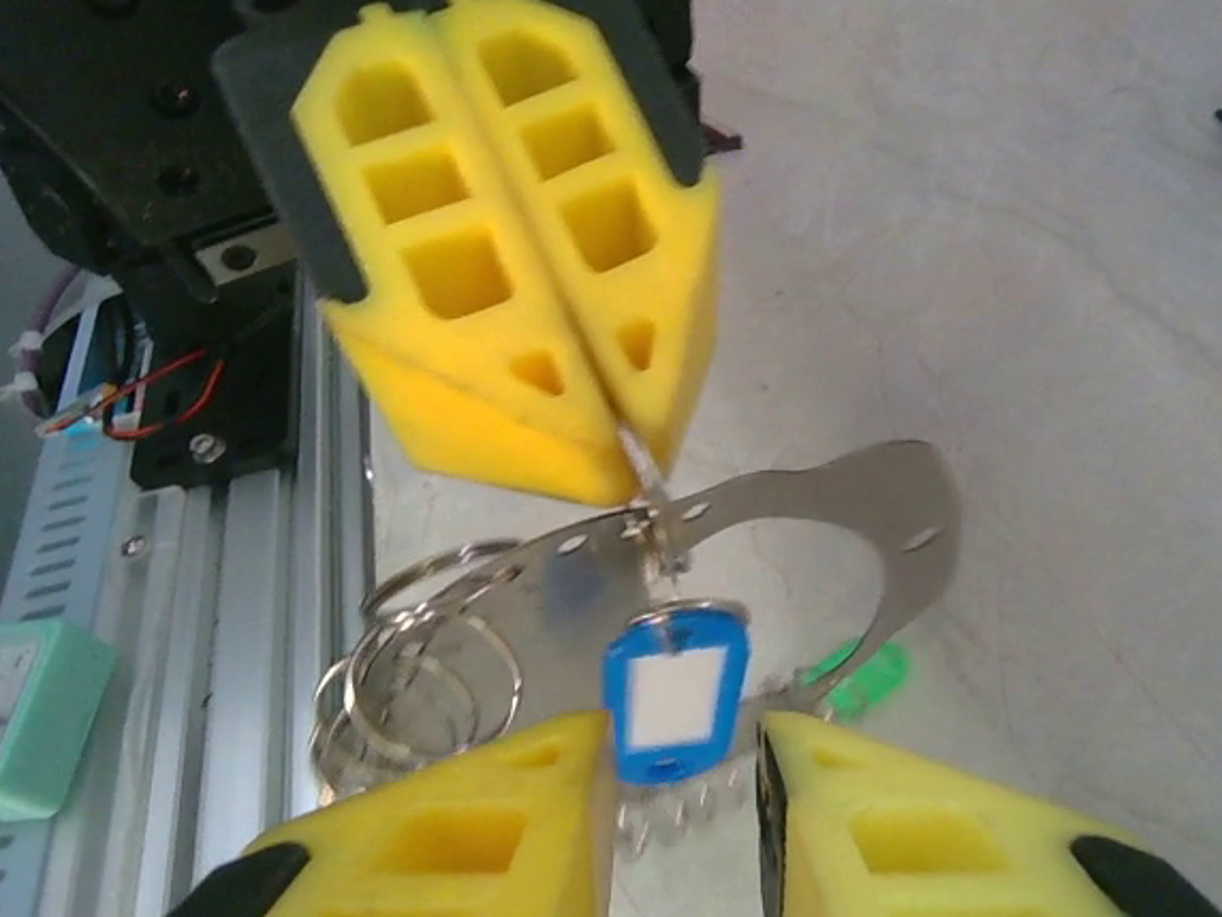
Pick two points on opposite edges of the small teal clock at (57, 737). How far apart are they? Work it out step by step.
Physical size ~ 6.3 cm
Edges: (57, 620), (57, 811)
Size in the image = 811 - 620 = 191 px
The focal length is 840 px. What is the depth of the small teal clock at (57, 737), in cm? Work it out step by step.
Distance = focal length * physical size / size in the image = 840 * 6.3 / 191 = 27.7 cm
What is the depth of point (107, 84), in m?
0.11
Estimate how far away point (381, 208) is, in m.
0.10
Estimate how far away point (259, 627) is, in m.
0.32
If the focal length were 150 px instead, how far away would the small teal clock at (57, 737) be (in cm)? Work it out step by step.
Distance = focal length * physical size / size in the image = 150 * 6.3 / 191 = 4.9 cm
